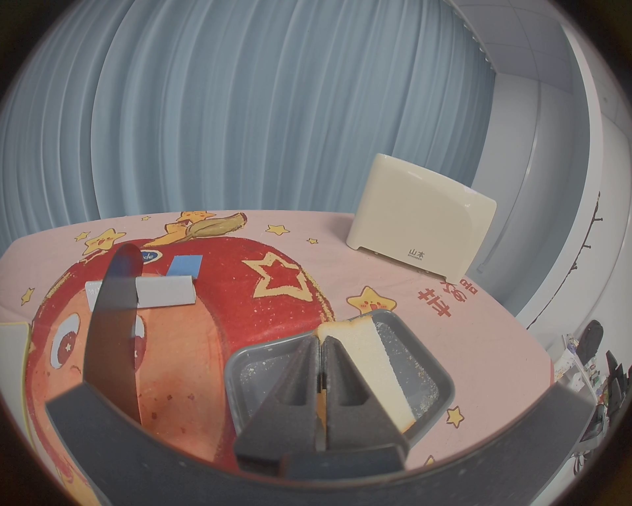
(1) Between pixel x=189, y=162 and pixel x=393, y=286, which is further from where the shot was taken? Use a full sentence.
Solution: Comparing pixel x=393, y=286 with pixel x=189, y=162, the object at greater depth is pixel x=189, y=162.
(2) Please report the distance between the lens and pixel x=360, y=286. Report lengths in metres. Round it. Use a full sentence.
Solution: The depth of pixel x=360, y=286 is 0.21 m.
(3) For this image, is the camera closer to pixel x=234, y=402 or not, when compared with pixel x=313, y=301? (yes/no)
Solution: yes
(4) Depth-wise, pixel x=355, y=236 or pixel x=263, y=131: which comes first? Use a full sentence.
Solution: Between pixel x=355, y=236 and pixel x=263, y=131, the one that comes first in depth is pixel x=355, y=236.
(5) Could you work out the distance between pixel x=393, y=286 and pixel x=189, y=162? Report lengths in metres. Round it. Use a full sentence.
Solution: A string stretched from pixel x=393, y=286 to pixel x=189, y=162 would measure 0.86 m.
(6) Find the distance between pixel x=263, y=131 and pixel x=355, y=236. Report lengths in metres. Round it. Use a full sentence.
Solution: In the real scene, pixel x=263, y=131 and pixel x=355, y=236 are separated by 0.68 m, point to point.
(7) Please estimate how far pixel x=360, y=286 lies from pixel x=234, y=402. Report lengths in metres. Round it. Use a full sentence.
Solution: The real-world distance between pixel x=360, y=286 and pixel x=234, y=402 is approximately 0.18 m.
